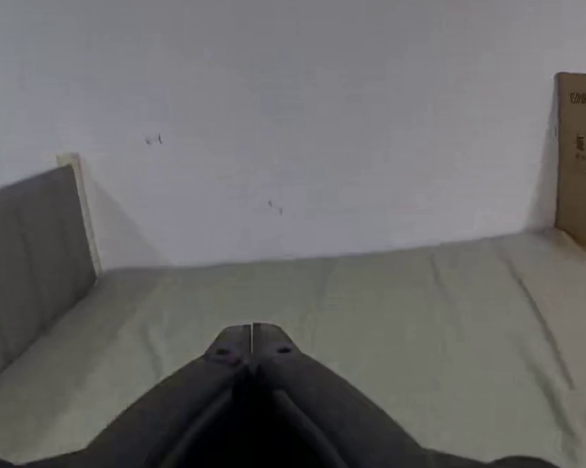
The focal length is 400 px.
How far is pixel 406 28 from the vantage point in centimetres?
96.8

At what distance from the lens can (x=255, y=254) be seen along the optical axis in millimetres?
1184

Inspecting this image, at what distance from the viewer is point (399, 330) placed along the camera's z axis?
0.782 m

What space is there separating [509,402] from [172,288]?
2.742 feet

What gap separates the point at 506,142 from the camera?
1087 millimetres

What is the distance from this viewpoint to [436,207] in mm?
1148

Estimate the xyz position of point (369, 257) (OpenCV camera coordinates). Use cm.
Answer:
(21.9, 7.1, 114.0)

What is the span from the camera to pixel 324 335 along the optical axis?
797mm

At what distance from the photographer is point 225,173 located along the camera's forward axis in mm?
1099

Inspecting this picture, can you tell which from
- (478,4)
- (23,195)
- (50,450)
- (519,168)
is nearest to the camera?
(50,450)

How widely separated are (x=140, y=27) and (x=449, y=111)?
3.007 feet

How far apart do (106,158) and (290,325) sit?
2.376 ft

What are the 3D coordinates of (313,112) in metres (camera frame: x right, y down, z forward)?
(0.061, -0.329, 1.046)

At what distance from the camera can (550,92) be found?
1.034 meters

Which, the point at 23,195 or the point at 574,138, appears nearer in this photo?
the point at 23,195

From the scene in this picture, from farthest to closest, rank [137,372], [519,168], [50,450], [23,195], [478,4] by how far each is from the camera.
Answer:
[519,168] → [478,4] → [23,195] → [137,372] → [50,450]

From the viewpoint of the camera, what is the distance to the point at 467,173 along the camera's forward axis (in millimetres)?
1115

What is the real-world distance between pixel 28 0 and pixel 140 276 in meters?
0.948

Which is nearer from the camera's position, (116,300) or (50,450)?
(50,450)

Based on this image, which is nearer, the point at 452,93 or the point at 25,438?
the point at 25,438

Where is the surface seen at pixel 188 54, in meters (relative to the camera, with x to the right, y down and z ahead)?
(-0.282, -0.488, 0.981)

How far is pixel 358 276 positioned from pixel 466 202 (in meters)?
0.422

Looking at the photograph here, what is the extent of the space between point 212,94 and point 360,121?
1.368 ft
